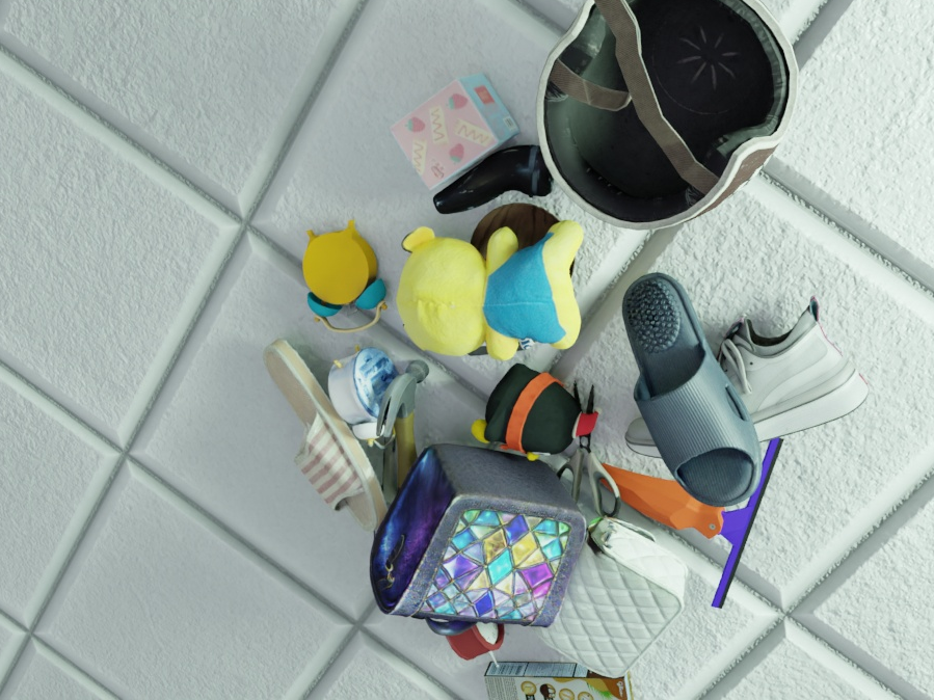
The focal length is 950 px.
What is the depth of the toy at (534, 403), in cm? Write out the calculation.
Opposite edges: (488, 398), (590, 434)
Physical size parallel to the image plane ~ 12.3 cm
Size in pixels = sqrt((590 - 488)**2 + (434 - 398)**2) = 108 px
Distance = focal length * physical size / size in pixels = 950 * 12.3 / 108 = 108.2 cm
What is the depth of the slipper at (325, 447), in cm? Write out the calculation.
Opposite edges: (264, 353), (379, 525)
Physical size parallel to the image plane ~ 25.2 cm
Size in pixels = sqrt((379 - 264)**2 + (525 - 353)**2) = 207 px
Distance = focal length * physical size / size in pixels = 950 * 25.2 / 207 = 115.7 cm
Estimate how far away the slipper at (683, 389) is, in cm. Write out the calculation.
Opposite edges: (628, 286), (740, 504)
Physical size parallel to the image plane ~ 25.1 cm
Size in pixels = sqrt((740 - 628)**2 + (504 - 286)**2) = 245 px
Distance = focal length * physical size / size in pixels = 950 * 25.1 / 245 = 97.3 cm
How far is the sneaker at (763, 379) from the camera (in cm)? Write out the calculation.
Opposite edges: (625, 435), (855, 365)
Physical size parallel to the image plane ~ 25.9 cm
Size in pixels = sqrt((855 - 625)**2 + (435 - 365)**2) = 240 px
Distance = focal length * physical size / size in pixels = 950 * 25.9 / 240 = 102.5 cm
